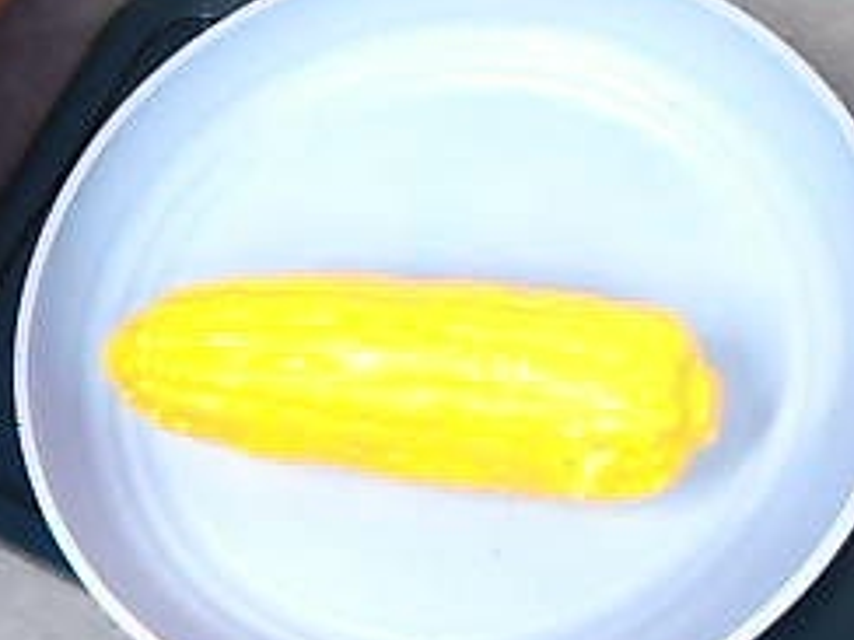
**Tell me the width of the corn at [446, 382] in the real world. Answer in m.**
0.042 m

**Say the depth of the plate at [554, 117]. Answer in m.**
0.389 m

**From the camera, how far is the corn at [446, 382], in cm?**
32.8 cm

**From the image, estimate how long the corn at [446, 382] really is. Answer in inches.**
5.2 in

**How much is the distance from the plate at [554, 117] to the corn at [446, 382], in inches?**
3.9 in

